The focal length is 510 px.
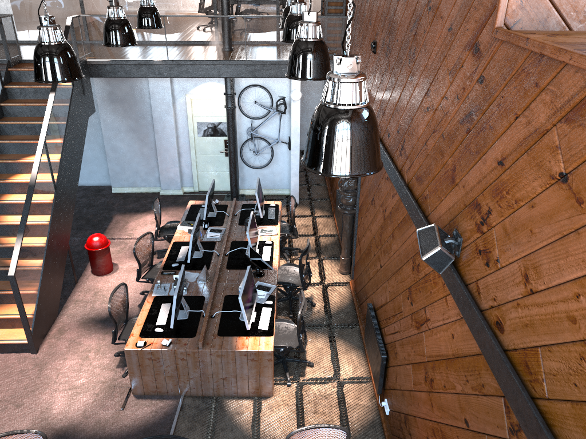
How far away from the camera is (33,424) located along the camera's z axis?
19.2 feet

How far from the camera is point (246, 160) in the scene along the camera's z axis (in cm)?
1128

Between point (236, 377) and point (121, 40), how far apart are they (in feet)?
14.8

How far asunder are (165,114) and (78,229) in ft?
9.72

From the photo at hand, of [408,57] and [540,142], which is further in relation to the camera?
[408,57]

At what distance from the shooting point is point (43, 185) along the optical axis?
23.6ft

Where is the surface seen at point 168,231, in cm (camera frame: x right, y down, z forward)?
(-223, 21, 909)

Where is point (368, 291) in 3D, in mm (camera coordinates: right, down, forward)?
(1047, 1000, 7064)

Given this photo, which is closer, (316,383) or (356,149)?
(356,149)

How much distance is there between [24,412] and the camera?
6.02 m

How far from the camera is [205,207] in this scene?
8.57 meters

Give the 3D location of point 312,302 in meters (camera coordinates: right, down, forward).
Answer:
(0.31, 1.29, 7.89)

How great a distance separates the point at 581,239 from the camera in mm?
2120

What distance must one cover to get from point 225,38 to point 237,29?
263 mm

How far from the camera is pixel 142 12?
820cm

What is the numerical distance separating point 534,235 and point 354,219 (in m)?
6.22

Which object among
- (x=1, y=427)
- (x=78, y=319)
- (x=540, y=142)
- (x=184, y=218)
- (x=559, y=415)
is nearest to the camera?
(x=559, y=415)

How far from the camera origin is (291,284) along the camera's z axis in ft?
24.7

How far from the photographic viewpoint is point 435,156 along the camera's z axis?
404 centimetres

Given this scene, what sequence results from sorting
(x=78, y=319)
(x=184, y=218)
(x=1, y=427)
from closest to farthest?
(x=1, y=427) < (x=78, y=319) < (x=184, y=218)

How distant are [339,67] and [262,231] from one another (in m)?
6.11

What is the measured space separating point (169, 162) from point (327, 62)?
288 inches
